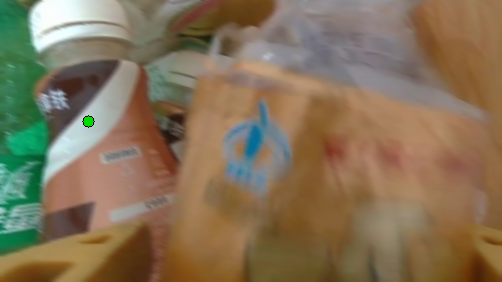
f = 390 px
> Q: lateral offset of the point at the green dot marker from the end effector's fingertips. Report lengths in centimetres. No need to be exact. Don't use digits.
seven centimetres left
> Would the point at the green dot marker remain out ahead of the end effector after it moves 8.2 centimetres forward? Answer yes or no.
no
